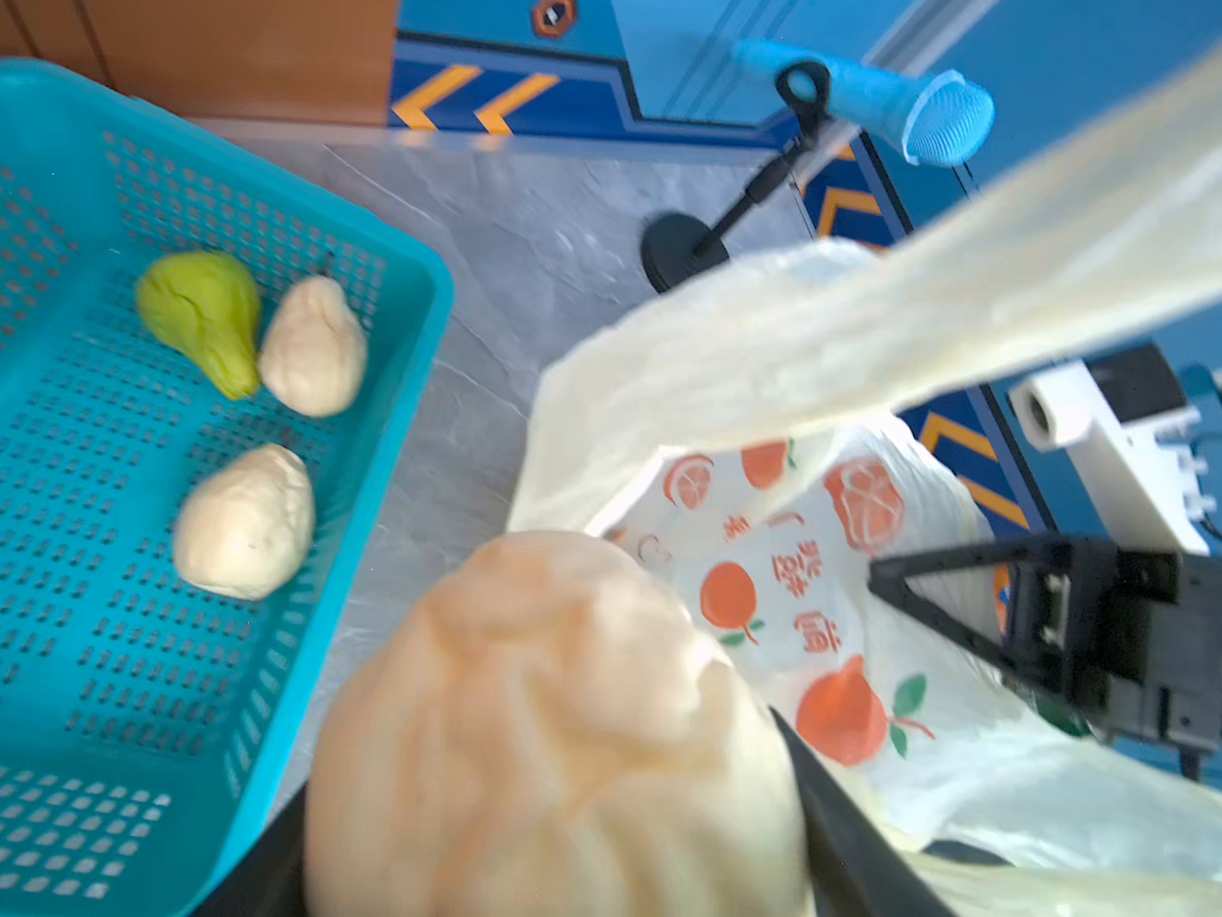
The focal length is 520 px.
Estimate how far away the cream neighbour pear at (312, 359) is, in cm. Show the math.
Real size ≈ 8.3 cm
Edge pixels: (293, 410), (341, 287)
Size in the image = √((341 − 293)² + (410 − 287)²) = 132 px
Depth = focal length × real size / size in the image = 520 × 8.3 / 132 = 32.7 cm
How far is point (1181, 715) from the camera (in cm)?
18.2
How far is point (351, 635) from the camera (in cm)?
35.9
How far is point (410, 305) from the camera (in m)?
0.371
